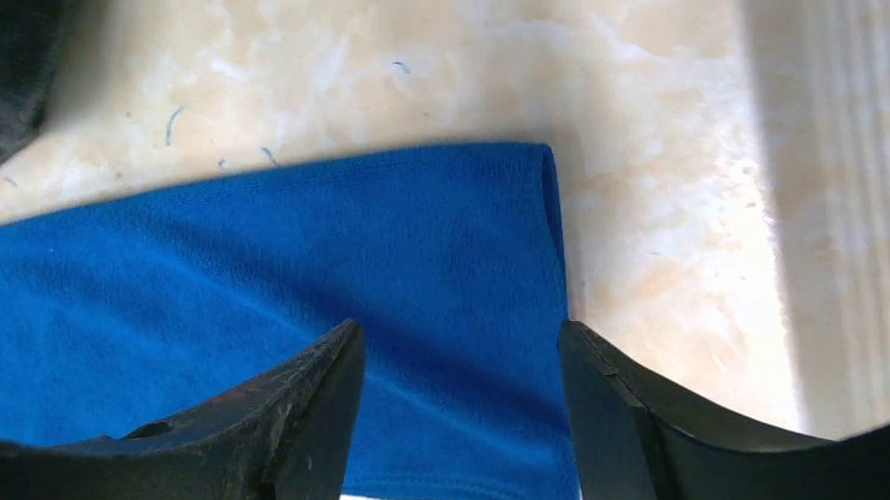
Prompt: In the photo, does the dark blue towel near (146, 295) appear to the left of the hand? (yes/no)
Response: yes

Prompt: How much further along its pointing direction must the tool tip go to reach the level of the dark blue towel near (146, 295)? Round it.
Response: about 0.06 metres

